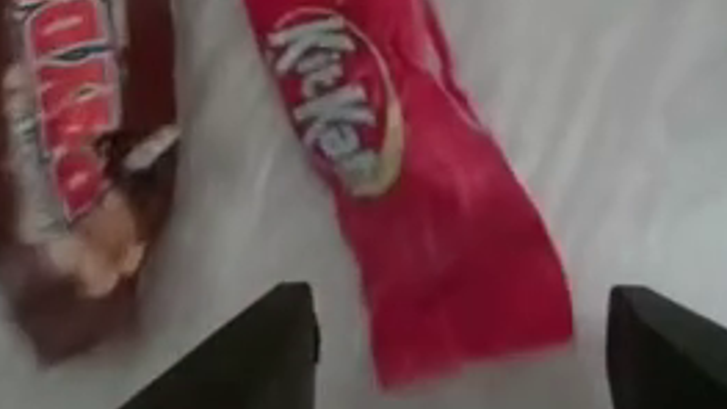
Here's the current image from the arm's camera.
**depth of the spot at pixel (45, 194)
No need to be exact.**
5 inches

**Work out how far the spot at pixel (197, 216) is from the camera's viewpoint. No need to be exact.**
6 inches

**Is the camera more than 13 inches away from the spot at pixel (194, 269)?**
Nope

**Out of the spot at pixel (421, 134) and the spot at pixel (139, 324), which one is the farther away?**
The spot at pixel (139, 324)

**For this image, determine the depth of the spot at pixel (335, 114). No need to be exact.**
5 inches

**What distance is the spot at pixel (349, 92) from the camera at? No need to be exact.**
5 inches

